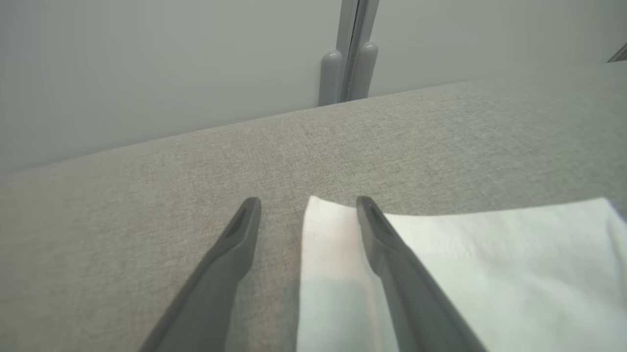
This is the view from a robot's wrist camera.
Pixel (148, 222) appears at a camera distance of 10.5 cm.
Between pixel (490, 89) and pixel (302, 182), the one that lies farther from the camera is pixel (490, 89).
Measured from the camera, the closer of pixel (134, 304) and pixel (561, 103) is pixel (134, 304).
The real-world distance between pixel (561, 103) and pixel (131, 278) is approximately 31.1 cm.
